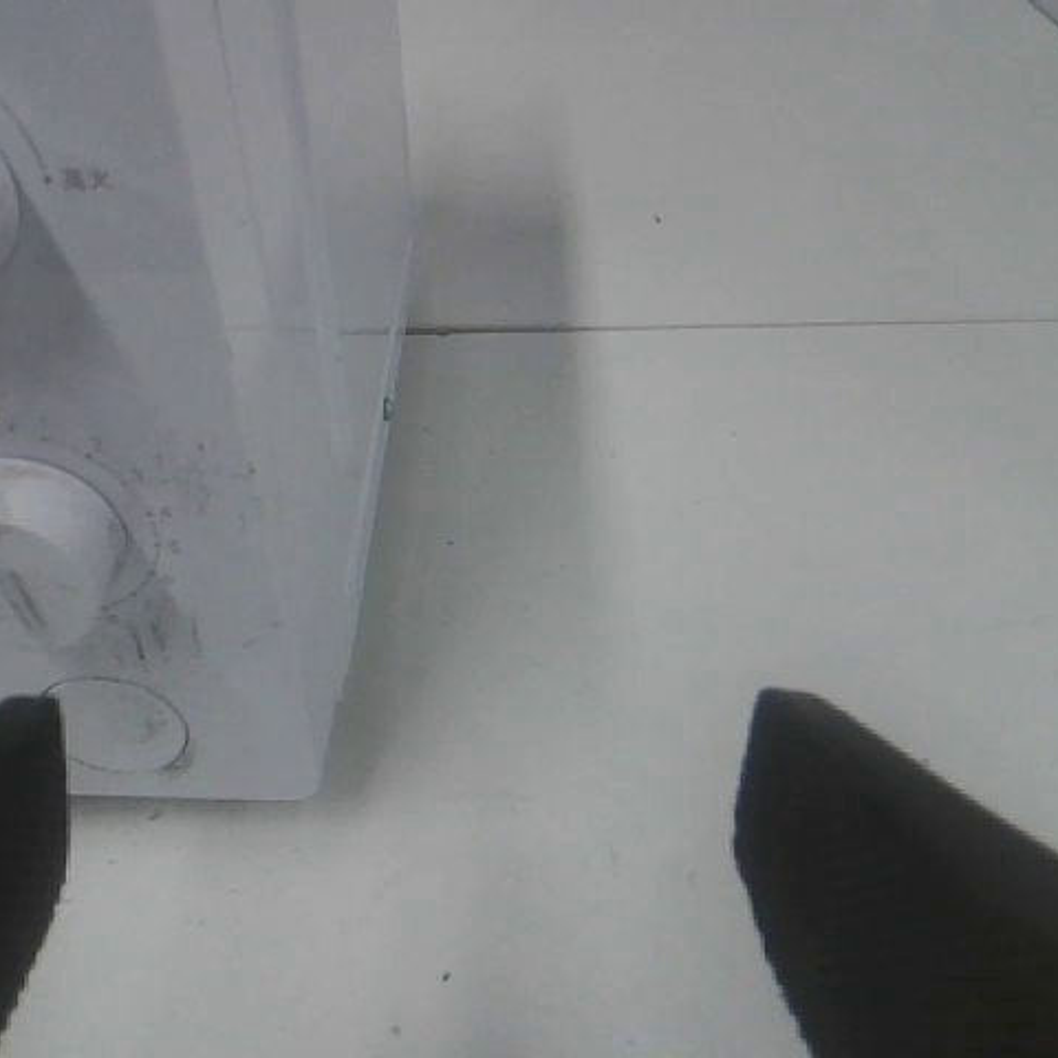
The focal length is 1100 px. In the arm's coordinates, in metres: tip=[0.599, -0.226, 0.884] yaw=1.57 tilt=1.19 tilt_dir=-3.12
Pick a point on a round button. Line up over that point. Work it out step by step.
Round button: at (124, 728)
Spot straight below the gripper: below the picture
Error right in the picture ≈ -0.071 m
Error up in the picture ≈ 0.091 m
Picture right, in the arm's axes = (cos(yaw), sin(yaw)) = (cos(1.57), sin(1.57)) = (0.001, 1.000)
Picture up, in the arm's axes = (-sin(yaw), cos(yaw)) = (-1.000, 0.001)
Move = error right * picture right + error up * picture up = -0.071 * (0.001, 1.000) + 0.091 * (-1.000, 0.001) = (-0.091, -0.071) m
Goal = tip + move = (0.599, -0.226) + (-0.091, -0.071) = (0.508, -0.297) m
Length of the move = sqrt((-0.091)^2 + (-0.071)^2) = 0.115 m
Lined up before the move (within 0.02 m)? 0.115 >= 0.02, so no
